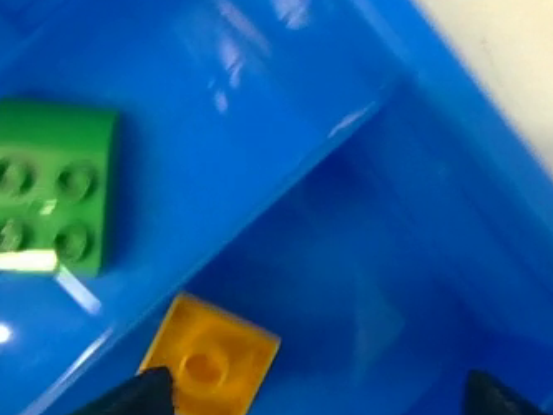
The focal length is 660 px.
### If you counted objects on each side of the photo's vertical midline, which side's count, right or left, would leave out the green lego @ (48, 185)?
right

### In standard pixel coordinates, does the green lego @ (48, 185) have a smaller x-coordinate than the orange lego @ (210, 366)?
yes

